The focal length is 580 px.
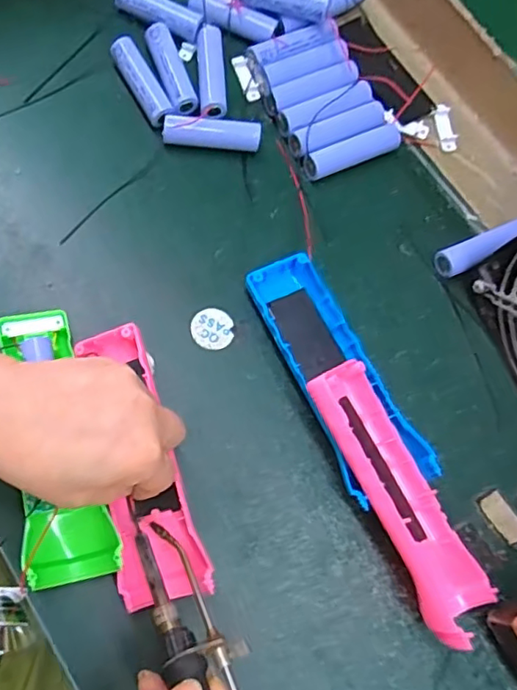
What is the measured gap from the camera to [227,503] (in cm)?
34.0

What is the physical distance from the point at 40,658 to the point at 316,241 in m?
0.340

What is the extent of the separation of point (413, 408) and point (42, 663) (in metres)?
0.301

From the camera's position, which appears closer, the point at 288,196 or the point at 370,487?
the point at 370,487

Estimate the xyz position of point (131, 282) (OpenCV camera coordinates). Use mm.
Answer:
(-85, -40, 365)

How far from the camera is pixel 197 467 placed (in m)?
0.344

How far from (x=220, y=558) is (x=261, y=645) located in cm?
5.1

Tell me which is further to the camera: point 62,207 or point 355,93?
point 355,93

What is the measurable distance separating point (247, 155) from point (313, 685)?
1.094ft

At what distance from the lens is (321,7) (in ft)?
1.381

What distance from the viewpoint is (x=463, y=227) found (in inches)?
16.83

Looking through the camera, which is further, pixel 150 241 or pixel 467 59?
pixel 467 59

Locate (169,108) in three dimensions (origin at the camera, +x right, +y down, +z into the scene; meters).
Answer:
(-0.065, -0.160, 0.394)

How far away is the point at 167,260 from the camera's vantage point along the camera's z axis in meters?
0.376

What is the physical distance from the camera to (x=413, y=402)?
38.1 cm

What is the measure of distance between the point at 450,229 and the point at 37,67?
0.308 meters

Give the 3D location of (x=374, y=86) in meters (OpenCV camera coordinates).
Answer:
(0.072, -0.177, 0.428)

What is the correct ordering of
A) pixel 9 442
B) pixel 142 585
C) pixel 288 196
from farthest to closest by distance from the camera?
pixel 288 196
pixel 142 585
pixel 9 442

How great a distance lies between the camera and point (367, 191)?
1.382 ft

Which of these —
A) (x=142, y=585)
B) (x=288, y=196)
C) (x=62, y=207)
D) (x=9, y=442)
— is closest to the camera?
(x=9, y=442)

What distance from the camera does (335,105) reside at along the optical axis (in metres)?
0.418

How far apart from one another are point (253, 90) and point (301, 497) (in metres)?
0.282

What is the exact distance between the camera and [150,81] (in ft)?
1.297
